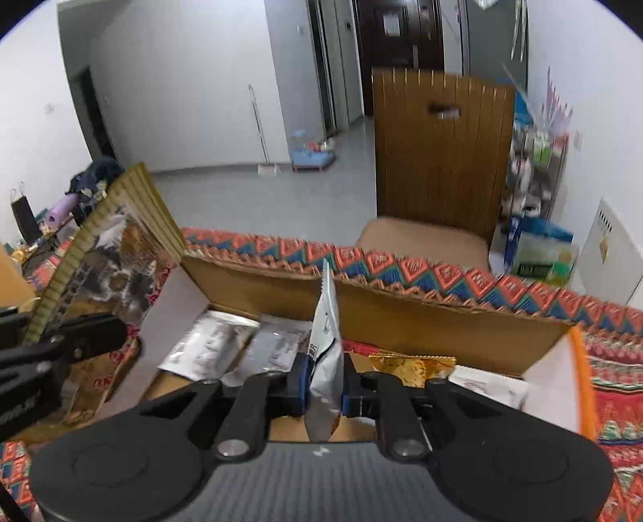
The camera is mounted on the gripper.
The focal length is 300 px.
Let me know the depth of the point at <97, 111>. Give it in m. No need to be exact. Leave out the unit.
2.65
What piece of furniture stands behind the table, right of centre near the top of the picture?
It is a brown chair with a tall back.
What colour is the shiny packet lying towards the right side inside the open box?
The shiny packet is gold.
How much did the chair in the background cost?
The photo can't show that.
